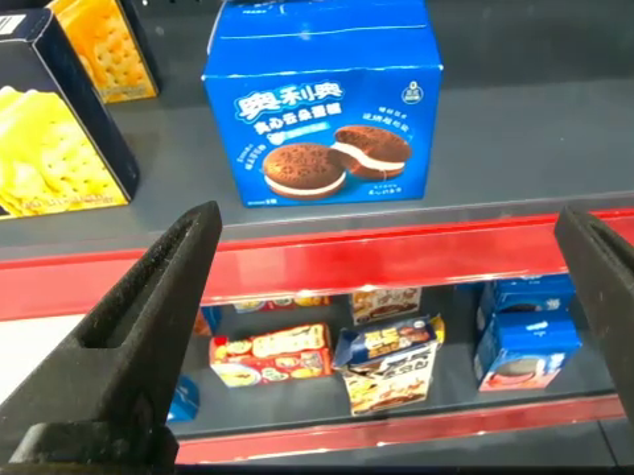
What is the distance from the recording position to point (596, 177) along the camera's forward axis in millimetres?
264

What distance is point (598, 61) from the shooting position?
340 millimetres

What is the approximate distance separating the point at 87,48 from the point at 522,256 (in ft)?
1.094

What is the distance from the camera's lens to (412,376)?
53.1 centimetres

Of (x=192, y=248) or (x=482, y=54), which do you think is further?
(x=482, y=54)

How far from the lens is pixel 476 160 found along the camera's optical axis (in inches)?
11.12

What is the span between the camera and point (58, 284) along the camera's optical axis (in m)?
0.274

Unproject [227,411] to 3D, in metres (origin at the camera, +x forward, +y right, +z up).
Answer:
(0.618, -0.124, -0.245)

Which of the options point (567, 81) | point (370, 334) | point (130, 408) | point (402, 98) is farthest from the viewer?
point (370, 334)

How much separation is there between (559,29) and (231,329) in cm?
55.4

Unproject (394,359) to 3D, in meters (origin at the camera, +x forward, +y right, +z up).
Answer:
(0.486, 0.089, -0.139)

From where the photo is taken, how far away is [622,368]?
87mm

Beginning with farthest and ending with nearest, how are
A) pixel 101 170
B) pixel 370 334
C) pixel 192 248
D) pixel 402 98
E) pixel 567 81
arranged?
pixel 370 334, pixel 567 81, pixel 101 170, pixel 402 98, pixel 192 248

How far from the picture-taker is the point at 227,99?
218mm

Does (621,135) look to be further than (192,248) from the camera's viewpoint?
Yes

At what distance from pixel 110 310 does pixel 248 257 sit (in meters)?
0.177

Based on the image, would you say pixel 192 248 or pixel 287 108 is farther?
pixel 287 108

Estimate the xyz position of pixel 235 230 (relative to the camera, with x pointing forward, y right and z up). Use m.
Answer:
(0.269, -0.049, 0.004)

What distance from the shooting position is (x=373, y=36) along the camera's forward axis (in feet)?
0.717

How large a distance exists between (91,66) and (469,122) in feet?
0.921

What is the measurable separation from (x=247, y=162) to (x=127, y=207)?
0.303 feet

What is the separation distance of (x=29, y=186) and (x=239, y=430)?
1.478 feet

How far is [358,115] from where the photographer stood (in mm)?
224
